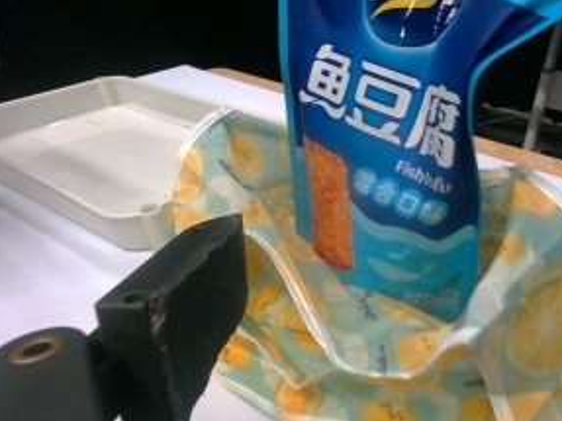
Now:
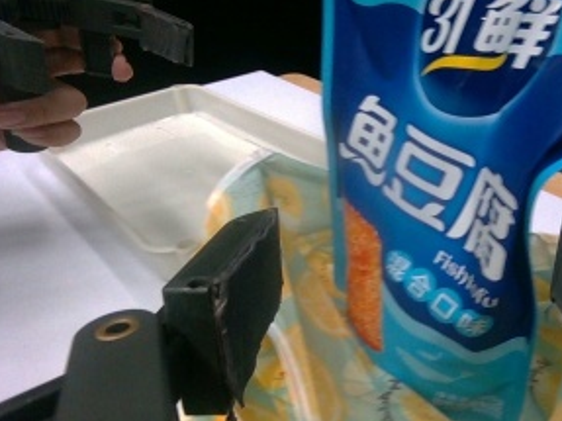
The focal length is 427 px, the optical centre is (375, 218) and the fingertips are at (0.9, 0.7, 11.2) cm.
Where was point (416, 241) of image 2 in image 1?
[378, 157]
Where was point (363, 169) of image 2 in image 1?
[324, 108]
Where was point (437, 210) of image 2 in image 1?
[394, 128]
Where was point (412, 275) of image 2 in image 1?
[378, 185]
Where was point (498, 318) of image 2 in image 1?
[452, 204]
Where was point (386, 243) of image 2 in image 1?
[352, 165]
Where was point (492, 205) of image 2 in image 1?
[439, 109]
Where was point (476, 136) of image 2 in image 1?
[420, 62]
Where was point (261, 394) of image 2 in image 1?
[248, 324]
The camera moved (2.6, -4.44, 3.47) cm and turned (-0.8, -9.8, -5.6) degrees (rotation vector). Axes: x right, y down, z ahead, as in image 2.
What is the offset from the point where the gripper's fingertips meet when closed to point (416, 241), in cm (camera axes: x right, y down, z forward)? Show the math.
Match in image 1: (378, 157)
Lens distortion: small
Corrected for the turn = (378, 157) rotated by (0.8, 9.8, 5.6) degrees = (458, 154)
Disparity in y = 154 - 241 = -87 px
Pixels from centre = 154 - 218 = -64 px
Depth = (focal length * move down - pixels from centre * move ahead) / disparity = (427 * (-4.44) - (-64) * 3.47) / (-87) = (-1895.88 - (-222.08)) / (-87) = -1673.8 / (-87) = 19.2 cm
Right of the camera = (x - centre x) * depth / focal length = (416 - 375) * 19.2 / 427 = 1.8 cm
Down from the camera = (y - centre y) * depth / focal length = (241 - 218) * 19.2 / 427 = 1.0 cm
From the fingertips = (right, down, depth) - fingertips = (1.8, 1.0, 19.2) - (0.9, 0.7, 11.2) = (0.9, 0.3, 8.0) cm
Between the fingers? no
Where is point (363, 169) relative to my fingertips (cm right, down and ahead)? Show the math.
Match in image 1: (324, 108)
Lens distortion: small
Corrected for the turn = (324, 108) rotated by (0.8, 9.8, 5.6) degrees = (408, 101)
Disparity in y = 101 - 169 = -68 px
Pixels from centre = 101 - 218 = -117 px
Depth = (focal length * move down - pixels from centre * move ahead) / disparity = (427 * (-4.44) - (-117) * 3.47) / (-68) = (-1895.88 - (-405.99)) / (-68) = -1489.89 / (-68) = 21.9 cm
Right of the camera = (x - centre x) * depth / focal length = (363 - 375) * 21.9 / 427 = -0.6 cm
Down from the camera = (y - centre y) * depth / focal length = (169 - 218) * 21.9 / 427 = -2.5 cm
From the fingertips = (right, down, depth) - fingertips = (-0.6, -2.5, 21.9) - (0.9, 0.7, 11.2) = (-1.5, -3.2, 10.7) cm
Between the fingers? no
